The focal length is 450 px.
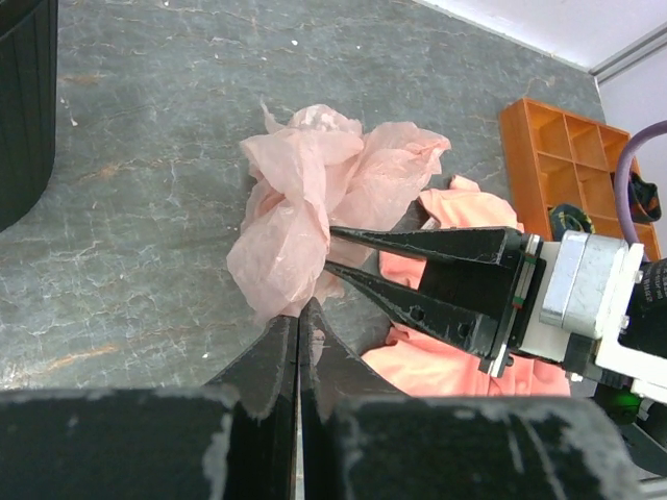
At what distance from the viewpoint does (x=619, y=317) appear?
0.612 feet

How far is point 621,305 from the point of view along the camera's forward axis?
0.187 meters

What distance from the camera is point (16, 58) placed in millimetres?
199

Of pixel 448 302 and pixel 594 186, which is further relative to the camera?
pixel 594 186

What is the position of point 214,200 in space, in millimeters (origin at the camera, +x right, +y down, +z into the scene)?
(-125, -51, 462)

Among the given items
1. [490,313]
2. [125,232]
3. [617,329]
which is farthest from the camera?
[125,232]

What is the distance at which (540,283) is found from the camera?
0.781ft

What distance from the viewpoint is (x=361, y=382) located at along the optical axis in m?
0.079

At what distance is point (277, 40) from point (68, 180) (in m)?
0.307

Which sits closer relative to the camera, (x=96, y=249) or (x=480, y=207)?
(x=96, y=249)

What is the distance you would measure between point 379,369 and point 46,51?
16.10 inches

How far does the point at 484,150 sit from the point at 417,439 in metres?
0.706

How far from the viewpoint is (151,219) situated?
42.7cm

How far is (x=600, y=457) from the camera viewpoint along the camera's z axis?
0.102 ft

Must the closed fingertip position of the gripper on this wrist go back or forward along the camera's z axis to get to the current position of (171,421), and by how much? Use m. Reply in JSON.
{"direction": "back", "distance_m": 0.118}

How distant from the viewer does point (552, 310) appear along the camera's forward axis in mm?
196

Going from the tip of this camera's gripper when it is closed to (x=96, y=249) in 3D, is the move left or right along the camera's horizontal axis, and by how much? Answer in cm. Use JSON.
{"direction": "left", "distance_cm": 20.5}

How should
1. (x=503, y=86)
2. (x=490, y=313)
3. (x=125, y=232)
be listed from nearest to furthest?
(x=490, y=313) → (x=125, y=232) → (x=503, y=86)

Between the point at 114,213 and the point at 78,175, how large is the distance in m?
0.047

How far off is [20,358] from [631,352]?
41.0 centimetres

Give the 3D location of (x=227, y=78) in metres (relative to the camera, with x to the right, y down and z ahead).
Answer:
(-0.122, -0.196, 0.508)

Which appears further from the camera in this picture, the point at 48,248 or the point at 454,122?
the point at 454,122

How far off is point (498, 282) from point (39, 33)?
263mm

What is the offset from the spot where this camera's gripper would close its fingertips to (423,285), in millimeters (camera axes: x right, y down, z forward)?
(70, 5, 152)

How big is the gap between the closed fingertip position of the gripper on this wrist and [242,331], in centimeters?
30.9

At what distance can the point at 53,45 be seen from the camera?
0.793ft

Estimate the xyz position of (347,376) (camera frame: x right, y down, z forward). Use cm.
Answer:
(0.2, 2.3, 8.3)
